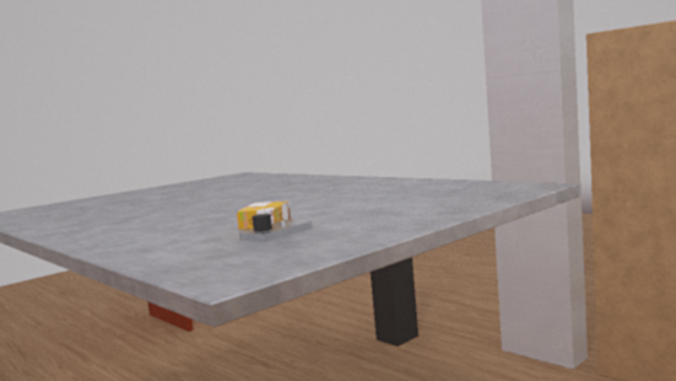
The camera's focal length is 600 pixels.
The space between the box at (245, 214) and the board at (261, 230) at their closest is 1.3 cm.
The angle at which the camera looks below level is 8°.
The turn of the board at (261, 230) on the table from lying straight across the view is 49°.
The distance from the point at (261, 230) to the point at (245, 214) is 11.3 cm.
